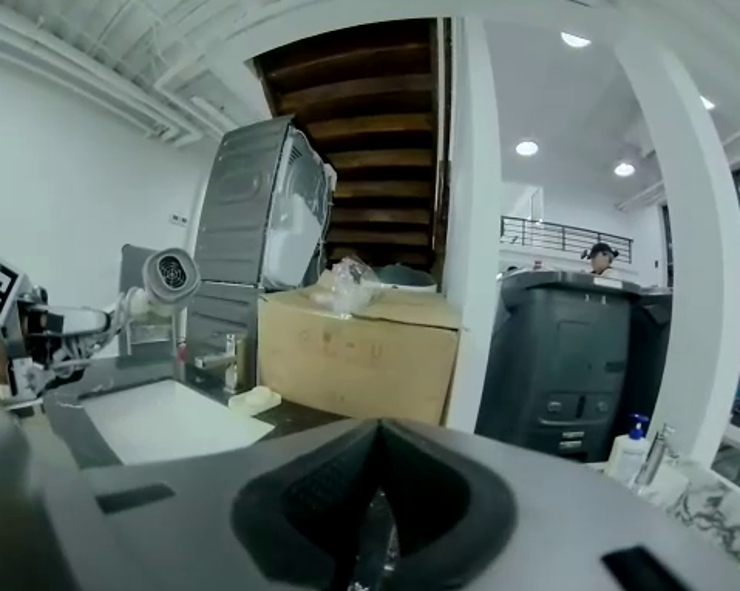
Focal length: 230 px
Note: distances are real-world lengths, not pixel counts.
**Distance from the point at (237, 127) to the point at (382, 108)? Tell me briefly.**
1.39 m or so.

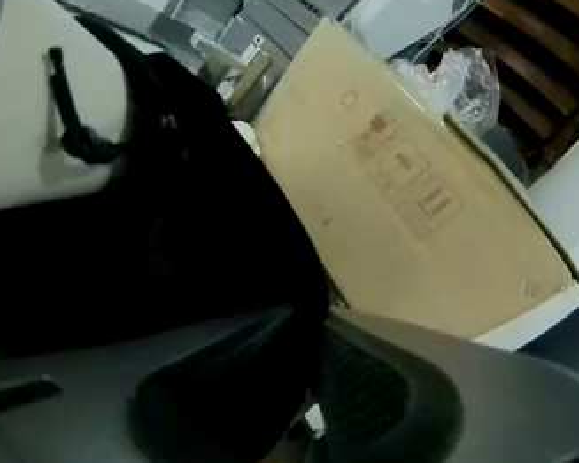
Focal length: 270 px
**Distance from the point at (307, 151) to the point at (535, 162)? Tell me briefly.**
2.19 m or so.

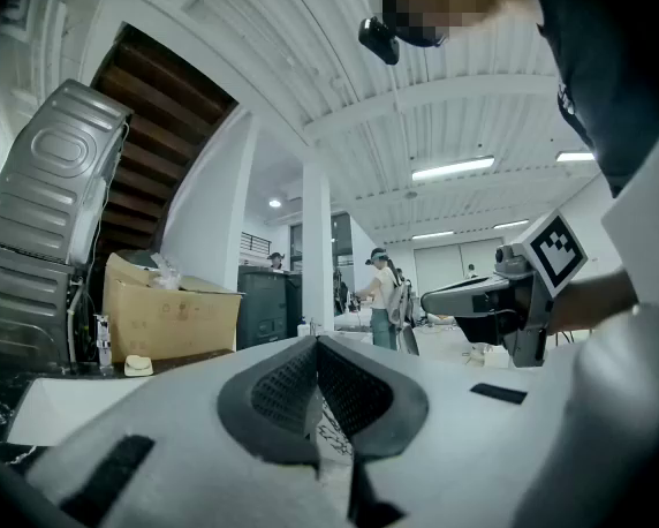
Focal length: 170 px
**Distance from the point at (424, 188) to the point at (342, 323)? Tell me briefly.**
2.76 m or so.

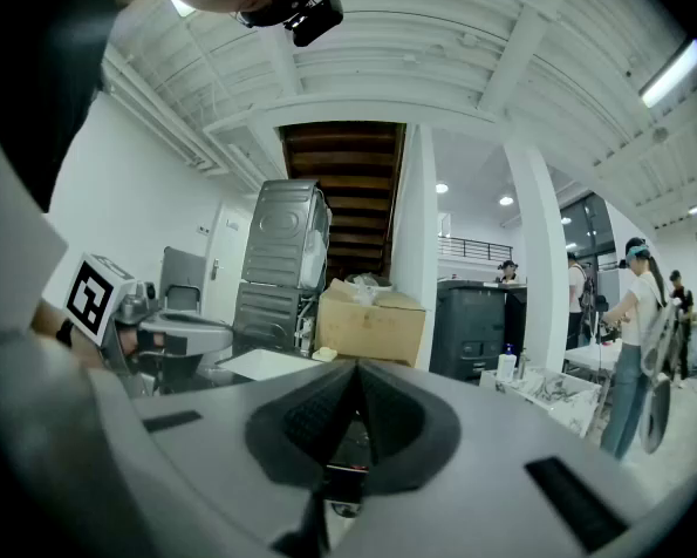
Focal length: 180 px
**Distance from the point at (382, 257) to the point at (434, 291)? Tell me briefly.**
1.70 m or so.

